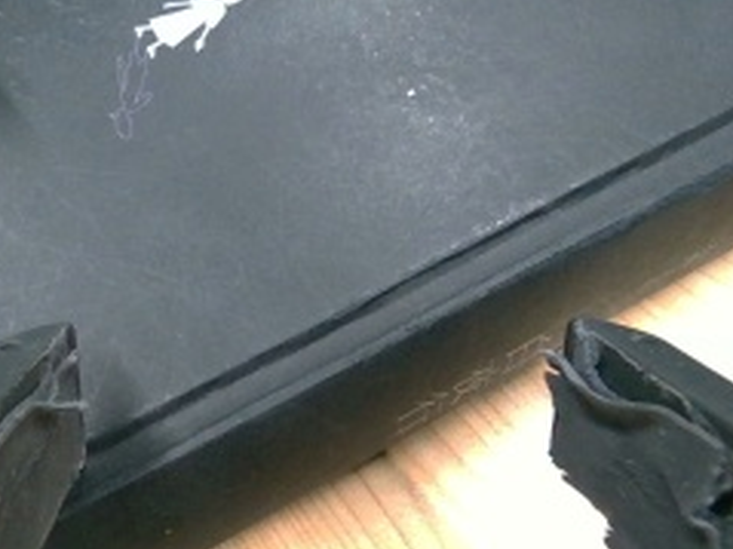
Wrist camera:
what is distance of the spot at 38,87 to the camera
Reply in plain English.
Depth: 13.8 cm.
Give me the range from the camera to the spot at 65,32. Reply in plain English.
14.7 cm, roughly.
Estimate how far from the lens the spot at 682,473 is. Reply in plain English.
7.3 cm or so.
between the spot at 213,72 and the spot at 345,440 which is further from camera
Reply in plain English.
Probably the spot at 213,72.
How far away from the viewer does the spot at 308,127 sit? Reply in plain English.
Roughly 13.3 cm from the viewpoint.
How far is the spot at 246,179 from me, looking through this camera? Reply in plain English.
Somewhere near 12.5 cm.
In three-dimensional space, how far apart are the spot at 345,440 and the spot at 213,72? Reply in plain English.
roughly 8.1 cm
